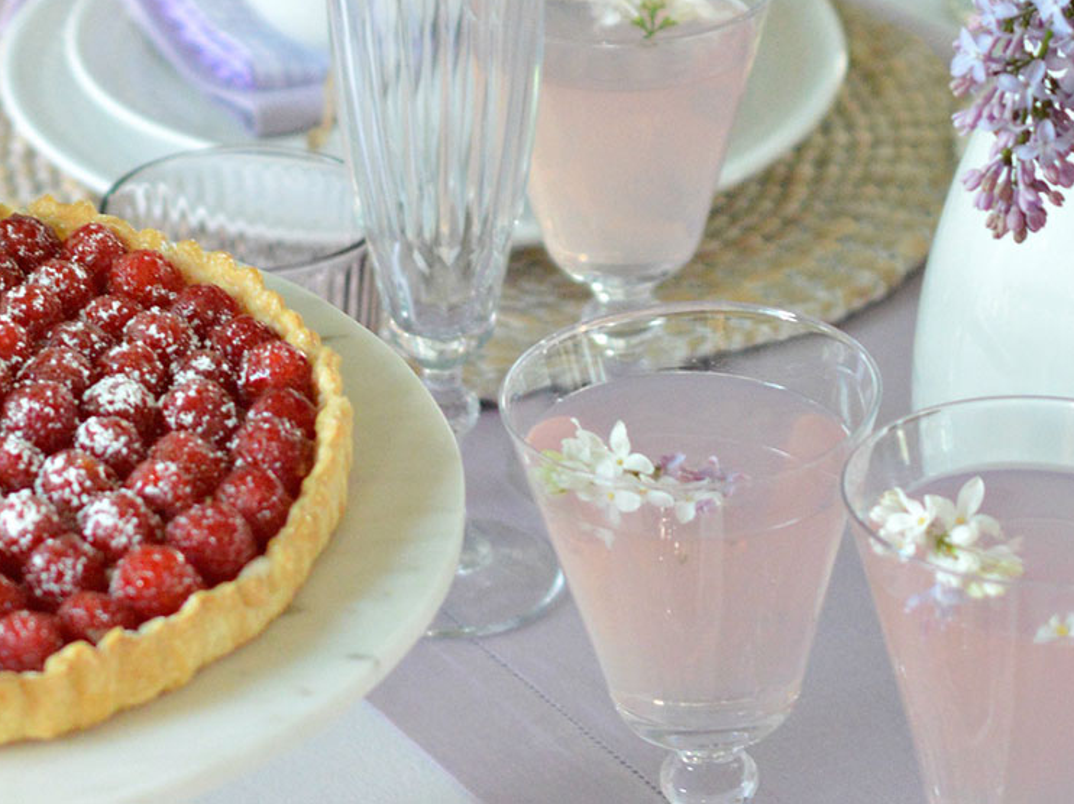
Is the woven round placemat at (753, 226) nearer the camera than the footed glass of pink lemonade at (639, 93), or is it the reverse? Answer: footed glass of pink lemonade
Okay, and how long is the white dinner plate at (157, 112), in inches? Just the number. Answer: 11.8
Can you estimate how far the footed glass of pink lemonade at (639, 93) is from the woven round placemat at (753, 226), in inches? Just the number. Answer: 5.9
